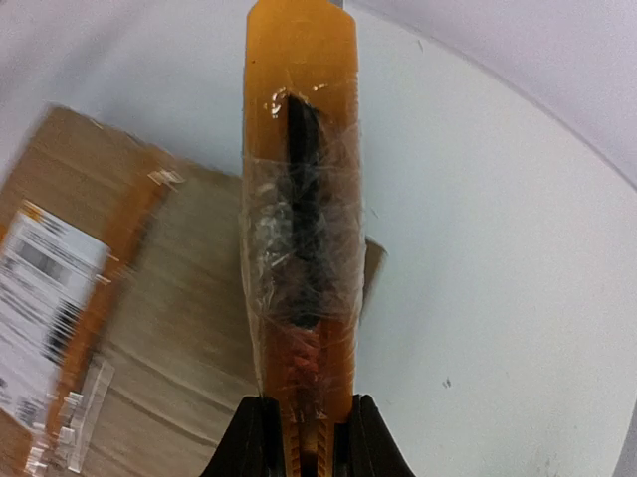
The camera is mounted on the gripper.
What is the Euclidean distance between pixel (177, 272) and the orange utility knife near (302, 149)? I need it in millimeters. 136 mm
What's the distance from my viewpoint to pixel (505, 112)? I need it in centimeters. 34.3 cm
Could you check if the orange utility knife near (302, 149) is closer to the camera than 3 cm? No
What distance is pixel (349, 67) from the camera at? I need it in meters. 0.062 m
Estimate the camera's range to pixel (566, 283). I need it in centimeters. 29.4 cm
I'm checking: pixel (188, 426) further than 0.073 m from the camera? Yes
